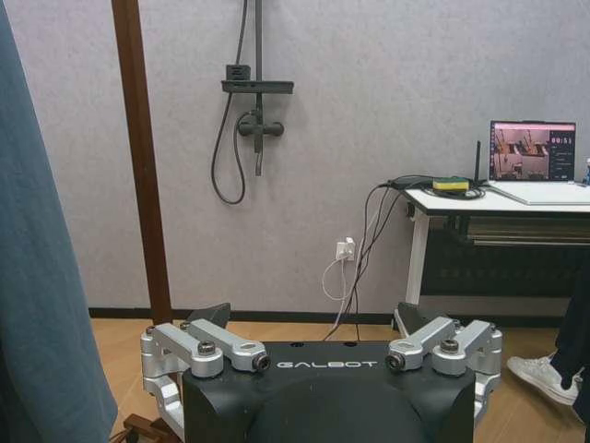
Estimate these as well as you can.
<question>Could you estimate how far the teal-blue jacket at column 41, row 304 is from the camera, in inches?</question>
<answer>15.5 inches</answer>
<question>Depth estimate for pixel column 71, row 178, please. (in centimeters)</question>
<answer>163.5 centimeters</answer>
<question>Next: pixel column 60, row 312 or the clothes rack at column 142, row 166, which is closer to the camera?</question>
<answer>Pixel column 60, row 312</answer>
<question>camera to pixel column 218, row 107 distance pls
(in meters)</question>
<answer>1.531 meters</answer>
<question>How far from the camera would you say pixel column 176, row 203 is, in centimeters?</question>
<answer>166.3 centimeters</answer>
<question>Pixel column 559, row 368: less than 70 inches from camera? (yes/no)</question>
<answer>Yes</answer>
